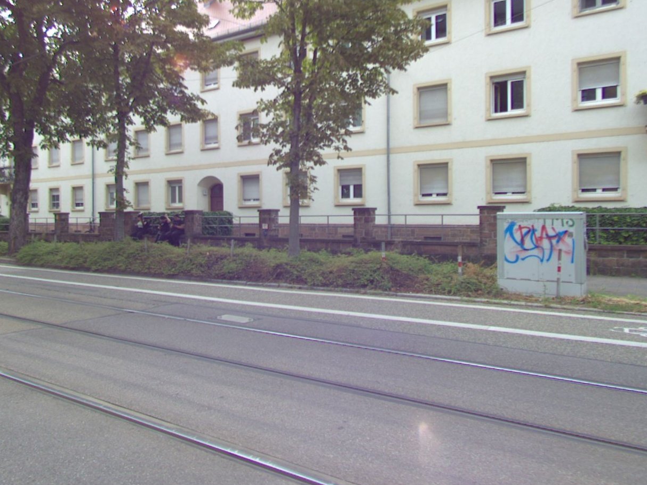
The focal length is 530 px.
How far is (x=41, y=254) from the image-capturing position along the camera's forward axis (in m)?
16.8

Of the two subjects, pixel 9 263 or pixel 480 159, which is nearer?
pixel 9 263

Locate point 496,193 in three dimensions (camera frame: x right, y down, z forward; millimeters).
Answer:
(6232, -1772, 20371)

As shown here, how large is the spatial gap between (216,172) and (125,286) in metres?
15.9

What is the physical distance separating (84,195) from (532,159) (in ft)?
85.7

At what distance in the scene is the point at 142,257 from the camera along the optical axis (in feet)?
47.7

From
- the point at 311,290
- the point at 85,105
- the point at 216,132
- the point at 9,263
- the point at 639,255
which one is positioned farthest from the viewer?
the point at 216,132

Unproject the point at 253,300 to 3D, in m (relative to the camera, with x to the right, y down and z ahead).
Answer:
(-1.31, 1.04, 9.85)

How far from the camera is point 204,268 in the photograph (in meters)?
13.3

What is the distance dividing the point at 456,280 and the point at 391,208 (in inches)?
450

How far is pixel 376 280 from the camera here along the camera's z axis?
11.1m

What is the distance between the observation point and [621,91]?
718 inches

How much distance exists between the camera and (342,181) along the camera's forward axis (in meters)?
23.4

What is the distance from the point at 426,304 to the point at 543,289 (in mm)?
2319

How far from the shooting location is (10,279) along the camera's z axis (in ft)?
42.9

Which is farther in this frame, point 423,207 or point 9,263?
point 423,207

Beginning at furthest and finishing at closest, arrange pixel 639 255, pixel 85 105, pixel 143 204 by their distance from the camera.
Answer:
pixel 143 204
pixel 85 105
pixel 639 255

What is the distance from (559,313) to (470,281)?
197 cm

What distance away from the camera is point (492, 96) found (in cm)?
2019

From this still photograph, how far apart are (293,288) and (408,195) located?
1127 centimetres

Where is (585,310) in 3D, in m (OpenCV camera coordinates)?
(4.15, 1.05, 9.21)

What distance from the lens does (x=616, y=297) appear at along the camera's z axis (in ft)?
32.9

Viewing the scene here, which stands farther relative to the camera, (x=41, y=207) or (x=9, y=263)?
(x=41, y=207)
